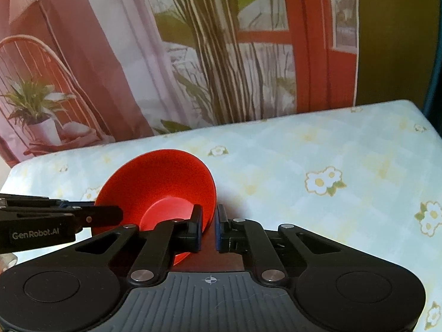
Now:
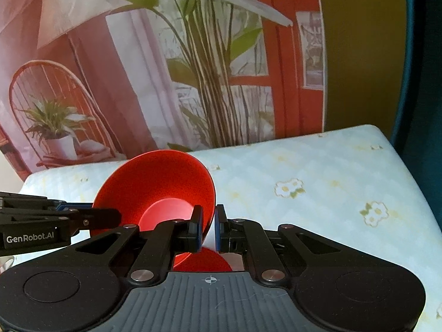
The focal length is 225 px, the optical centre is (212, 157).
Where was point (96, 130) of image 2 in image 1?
[78, 109]
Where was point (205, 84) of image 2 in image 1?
[206, 43]
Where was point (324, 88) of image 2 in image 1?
[357, 51]
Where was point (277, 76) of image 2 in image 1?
[300, 31]
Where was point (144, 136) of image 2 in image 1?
[133, 113]
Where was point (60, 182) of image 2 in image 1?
[40, 172]
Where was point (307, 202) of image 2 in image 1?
[350, 202]
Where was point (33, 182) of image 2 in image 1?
[15, 173]
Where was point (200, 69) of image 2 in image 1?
[197, 23]
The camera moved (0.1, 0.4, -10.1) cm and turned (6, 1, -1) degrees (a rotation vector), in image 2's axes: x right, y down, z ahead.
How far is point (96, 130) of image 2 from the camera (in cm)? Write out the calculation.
Same point in image 1: (78, 109)
Lens distortion: too large to triangulate
Depth by eye ≈ 52.4 cm
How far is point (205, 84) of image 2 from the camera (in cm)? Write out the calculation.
Same point in image 1: (206, 43)
Lens distortion: too large to triangulate
Depth by eye ≈ 41.0 cm
